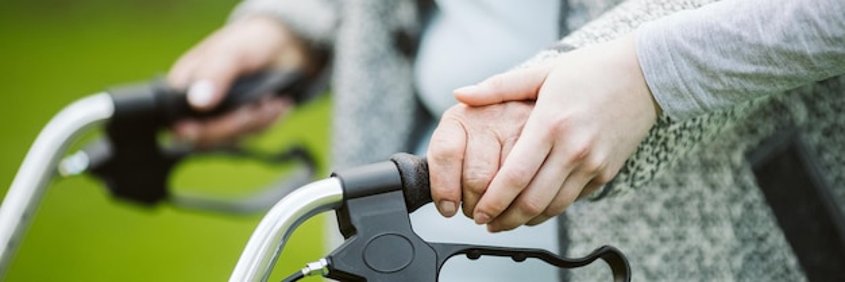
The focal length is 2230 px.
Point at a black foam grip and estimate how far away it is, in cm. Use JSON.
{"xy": [234, 95], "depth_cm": 176.7}
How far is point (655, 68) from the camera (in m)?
1.269
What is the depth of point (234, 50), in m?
1.778
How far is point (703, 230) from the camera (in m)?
1.468
